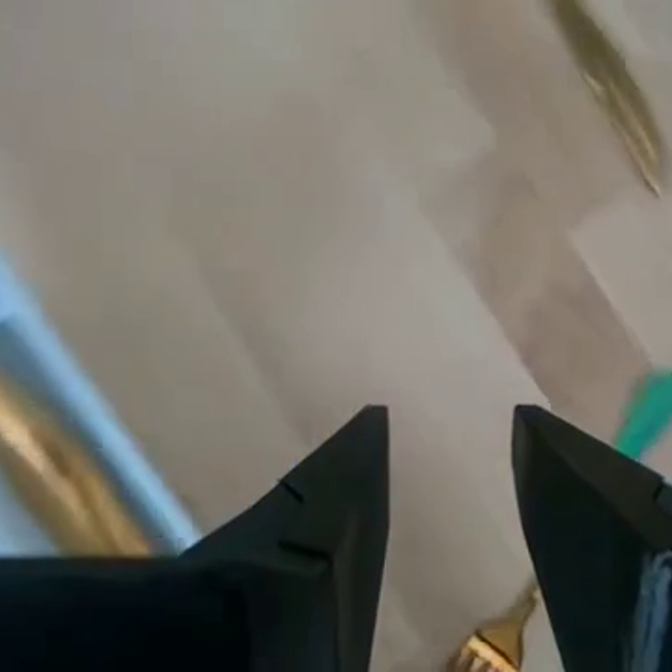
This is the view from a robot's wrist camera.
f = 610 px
[request] To get my fingers lined up with the fork at (654, 404), which way and how far do I move sideways? Use a full sentence.
[reply] The off-center distance of the fork at (654, 404) from the gripper centerline is 97 millimetres to the right.
[request] Report the depth value at the fork at (654, 404). Use a full sentence.
[reply] The depth of the fork at (654, 404) is 256 millimetres.
